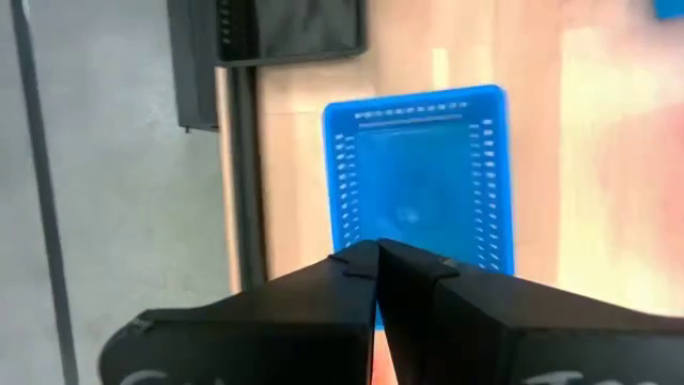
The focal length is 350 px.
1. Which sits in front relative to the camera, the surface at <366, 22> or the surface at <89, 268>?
Of the surface at <366, 22> and the surface at <89, 268>, the lower depth value goes to the surface at <366, 22>.
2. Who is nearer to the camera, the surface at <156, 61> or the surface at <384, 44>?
Of the surface at <156, 61> and the surface at <384, 44>, the shallower in depth is the surface at <384, 44>.
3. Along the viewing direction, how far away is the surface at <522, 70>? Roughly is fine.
The surface at <522, 70> has a depth from the camera of 10 inches.
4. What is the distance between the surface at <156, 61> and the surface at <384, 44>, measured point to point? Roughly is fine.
A straight line from the surface at <156, 61> to the surface at <384, 44> would be 47 inches long.
